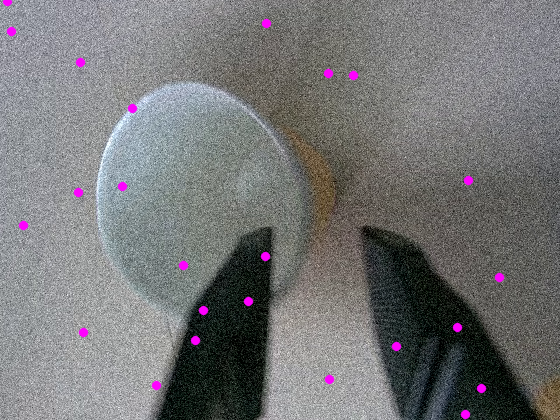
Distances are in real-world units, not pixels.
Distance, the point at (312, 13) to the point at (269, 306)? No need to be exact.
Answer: around 0.15 metres
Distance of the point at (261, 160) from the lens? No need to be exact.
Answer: around 0.18 metres
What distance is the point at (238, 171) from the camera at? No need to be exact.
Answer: around 0.18 metres
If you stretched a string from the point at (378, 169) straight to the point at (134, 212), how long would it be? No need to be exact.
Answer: around 0.11 metres
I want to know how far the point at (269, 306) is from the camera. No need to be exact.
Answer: around 0.08 metres
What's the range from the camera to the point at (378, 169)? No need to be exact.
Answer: around 0.17 metres
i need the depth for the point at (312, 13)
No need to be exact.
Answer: around 0.17 metres
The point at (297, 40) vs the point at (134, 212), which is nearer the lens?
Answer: the point at (134, 212)
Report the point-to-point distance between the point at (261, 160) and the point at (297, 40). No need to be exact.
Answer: around 0.06 metres
